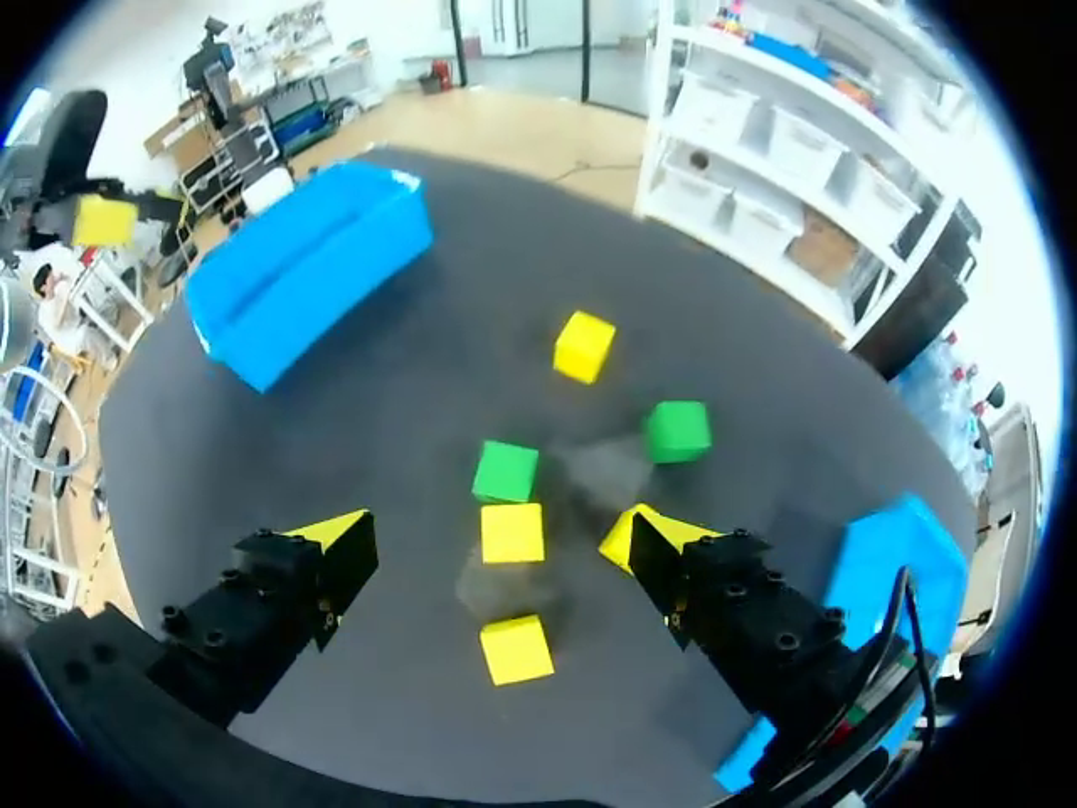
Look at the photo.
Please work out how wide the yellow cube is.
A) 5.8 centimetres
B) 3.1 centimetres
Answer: B
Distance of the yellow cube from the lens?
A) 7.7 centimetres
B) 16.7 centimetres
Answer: B
